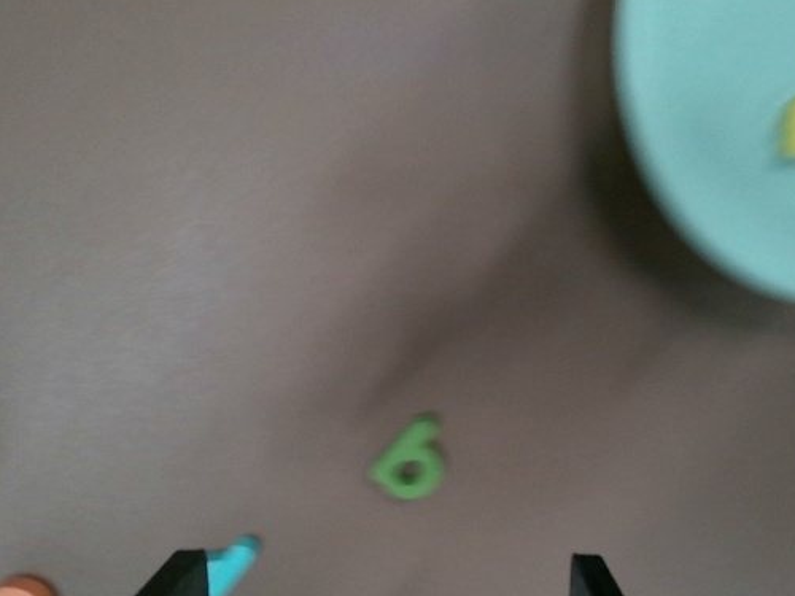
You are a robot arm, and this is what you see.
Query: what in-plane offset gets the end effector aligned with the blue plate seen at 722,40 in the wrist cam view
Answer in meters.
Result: 0.12 m right, then 0.17 m up
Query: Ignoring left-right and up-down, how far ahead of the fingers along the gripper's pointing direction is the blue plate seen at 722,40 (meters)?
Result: approx. 0.08 m
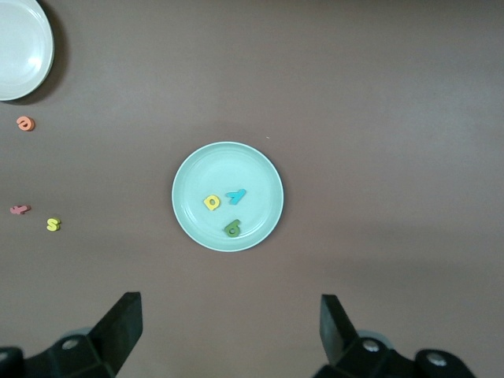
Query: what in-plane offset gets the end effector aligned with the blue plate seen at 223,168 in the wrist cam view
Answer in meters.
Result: 0.04 m left, then 0.05 m up
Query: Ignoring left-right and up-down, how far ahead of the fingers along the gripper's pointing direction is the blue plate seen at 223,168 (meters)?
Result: approx. 0.40 m
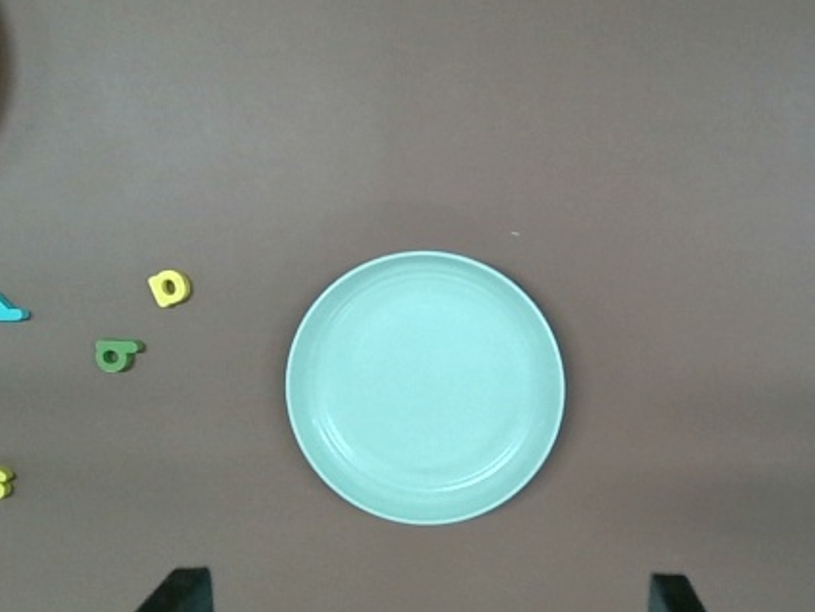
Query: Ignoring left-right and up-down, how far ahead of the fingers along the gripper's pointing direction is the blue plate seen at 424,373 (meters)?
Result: approx. 0.38 m
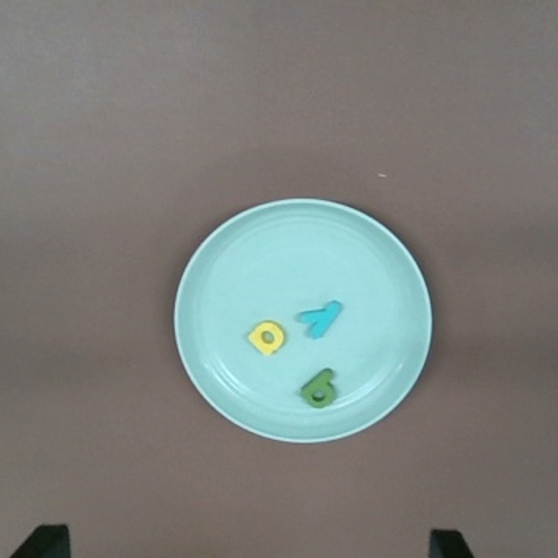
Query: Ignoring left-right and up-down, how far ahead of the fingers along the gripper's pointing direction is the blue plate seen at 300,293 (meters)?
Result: approx. 0.33 m
